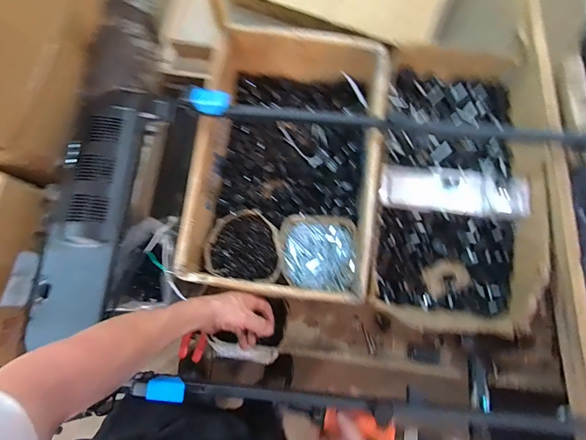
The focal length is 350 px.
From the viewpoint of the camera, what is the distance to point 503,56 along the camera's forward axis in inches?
32.32

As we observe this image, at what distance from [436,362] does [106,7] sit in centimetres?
105.4

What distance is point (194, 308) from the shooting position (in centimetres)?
54.7

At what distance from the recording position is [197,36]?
1.075 metres

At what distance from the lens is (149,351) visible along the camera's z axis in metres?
0.482

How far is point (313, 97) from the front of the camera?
0.841m

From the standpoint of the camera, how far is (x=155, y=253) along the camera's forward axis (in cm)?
65.3

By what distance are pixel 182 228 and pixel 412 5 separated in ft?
5.411

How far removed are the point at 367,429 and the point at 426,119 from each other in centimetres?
67.1

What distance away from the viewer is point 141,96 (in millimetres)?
640

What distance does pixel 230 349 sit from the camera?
714 mm

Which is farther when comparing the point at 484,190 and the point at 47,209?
the point at 484,190

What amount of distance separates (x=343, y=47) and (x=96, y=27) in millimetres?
502

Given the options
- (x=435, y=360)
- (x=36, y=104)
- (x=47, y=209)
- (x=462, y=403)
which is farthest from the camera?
(x=435, y=360)

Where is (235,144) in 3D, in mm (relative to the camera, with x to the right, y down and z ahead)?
(-134, -177, 823)

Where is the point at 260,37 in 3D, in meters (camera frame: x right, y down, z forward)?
(-0.065, -0.367, 0.708)

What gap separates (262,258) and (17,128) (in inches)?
18.71

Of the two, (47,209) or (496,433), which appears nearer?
(47,209)

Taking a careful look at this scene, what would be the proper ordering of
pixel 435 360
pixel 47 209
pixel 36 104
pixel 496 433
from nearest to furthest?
pixel 36 104, pixel 47 209, pixel 435 360, pixel 496 433

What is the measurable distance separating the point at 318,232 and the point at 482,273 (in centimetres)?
36.7

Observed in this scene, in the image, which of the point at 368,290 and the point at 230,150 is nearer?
the point at 368,290

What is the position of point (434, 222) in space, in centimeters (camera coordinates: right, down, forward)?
(30.9, 0.6, 76.6)

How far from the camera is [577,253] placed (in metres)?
0.628
